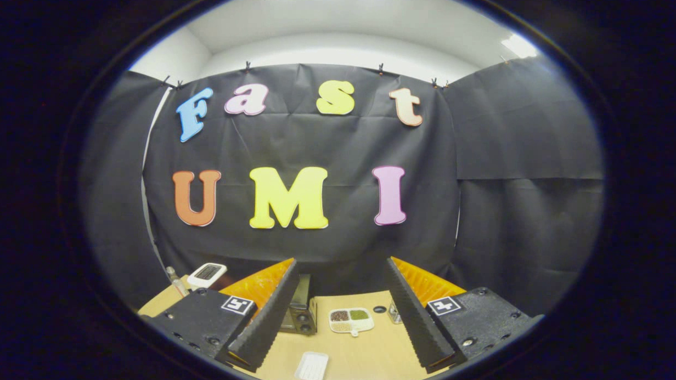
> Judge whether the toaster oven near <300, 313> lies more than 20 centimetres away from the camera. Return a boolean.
true
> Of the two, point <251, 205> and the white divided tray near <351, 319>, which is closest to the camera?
the white divided tray near <351, 319>
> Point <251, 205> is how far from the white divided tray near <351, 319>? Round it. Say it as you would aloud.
sixty-eight centimetres
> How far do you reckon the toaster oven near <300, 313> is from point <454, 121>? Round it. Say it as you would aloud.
one hundred twenty-one centimetres
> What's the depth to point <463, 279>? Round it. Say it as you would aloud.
sixty-five centimetres
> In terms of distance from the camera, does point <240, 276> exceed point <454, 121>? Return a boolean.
false
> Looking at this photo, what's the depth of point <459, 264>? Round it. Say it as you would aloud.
seventy-two centimetres
